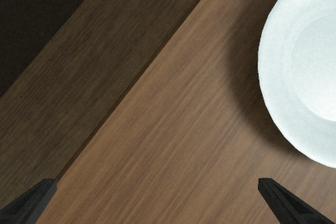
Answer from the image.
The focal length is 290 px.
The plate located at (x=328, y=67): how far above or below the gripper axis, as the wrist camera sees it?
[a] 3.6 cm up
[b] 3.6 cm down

a

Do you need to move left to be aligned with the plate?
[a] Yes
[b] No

b

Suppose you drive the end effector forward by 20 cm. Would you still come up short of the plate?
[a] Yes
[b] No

b

